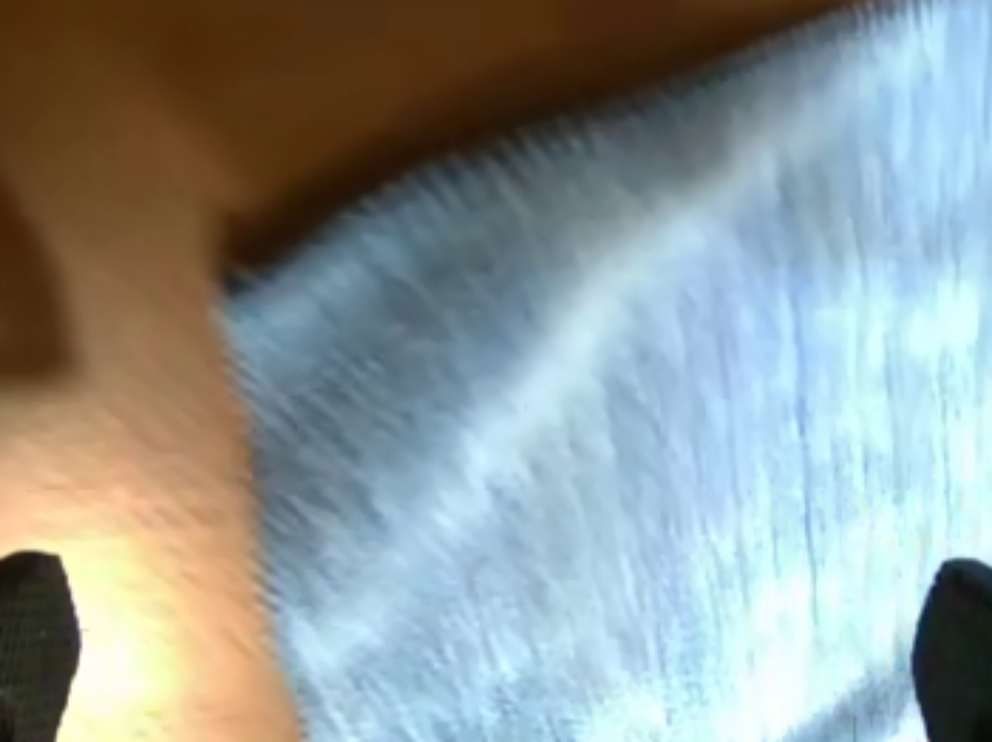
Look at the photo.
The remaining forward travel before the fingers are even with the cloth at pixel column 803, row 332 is 7.3 centimeters.
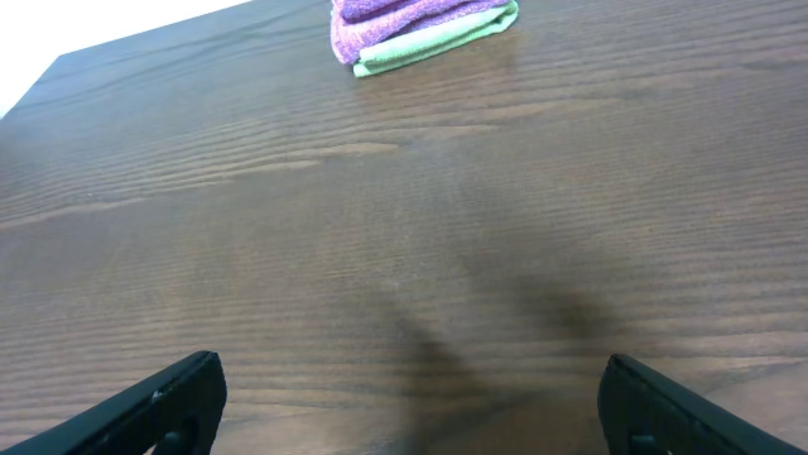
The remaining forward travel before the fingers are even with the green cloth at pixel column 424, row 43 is 30.8 centimeters.
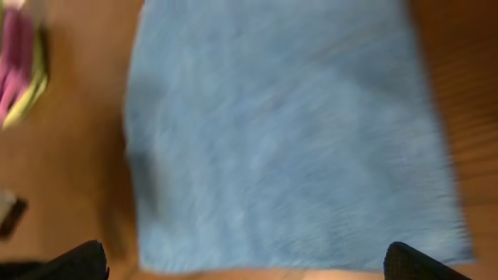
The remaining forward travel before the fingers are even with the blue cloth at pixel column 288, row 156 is 13.7 centimeters.
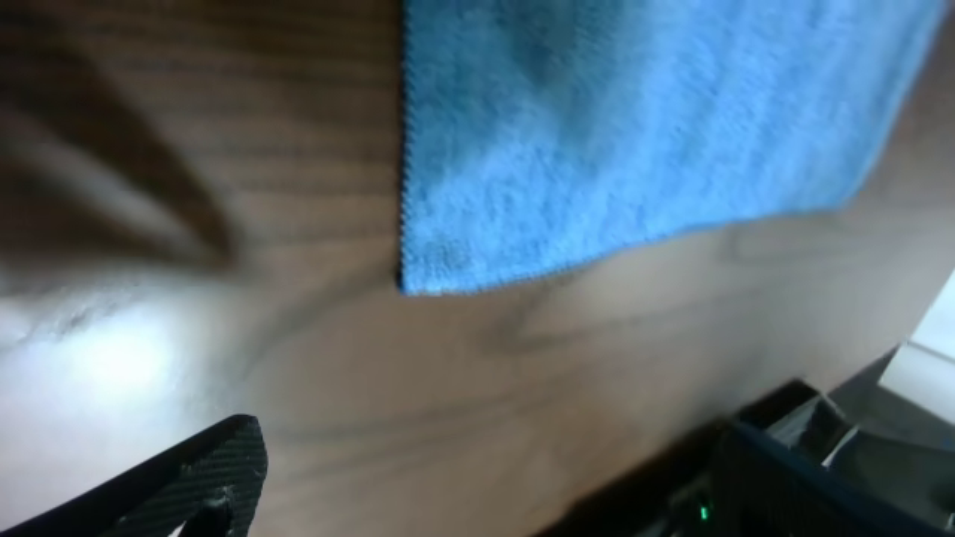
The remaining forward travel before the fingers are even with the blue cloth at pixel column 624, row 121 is 8.9 centimeters.
